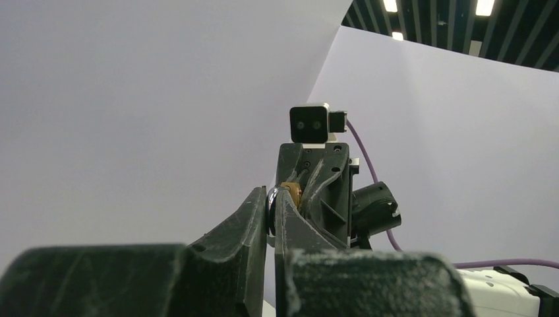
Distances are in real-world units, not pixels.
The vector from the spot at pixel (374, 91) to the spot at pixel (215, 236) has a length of 903 millimeters.
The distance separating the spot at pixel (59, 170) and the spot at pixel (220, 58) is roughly 387 millimeters.
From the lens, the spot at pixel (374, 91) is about 899 millimeters away.
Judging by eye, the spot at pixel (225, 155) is 785 millimeters from the camera.
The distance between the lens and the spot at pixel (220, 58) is 655 millimeters.
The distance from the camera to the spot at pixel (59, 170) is 477 millimeters.
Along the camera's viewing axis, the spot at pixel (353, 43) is 963 millimeters out.
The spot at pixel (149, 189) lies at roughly 633 millimeters from the camera.
